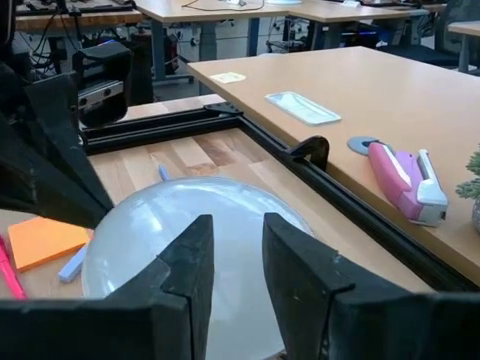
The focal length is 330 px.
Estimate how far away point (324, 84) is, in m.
0.844
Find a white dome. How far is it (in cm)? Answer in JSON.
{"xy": [144, 223], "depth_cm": 13.5}
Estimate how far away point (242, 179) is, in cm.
47.0
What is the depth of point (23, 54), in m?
0.170
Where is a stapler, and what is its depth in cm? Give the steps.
Position in the image: (404, 171)
Endpoints: (384, 193), (434, 171)
Apparent size = sqrt((434 - 384)^2 + (193 - 171)^2) = 55 px
Actual size ≈ 7.3 cm
Distance = focal length * actual size / apparent size = 330 * 7.3 / 55 = 43.8 cm
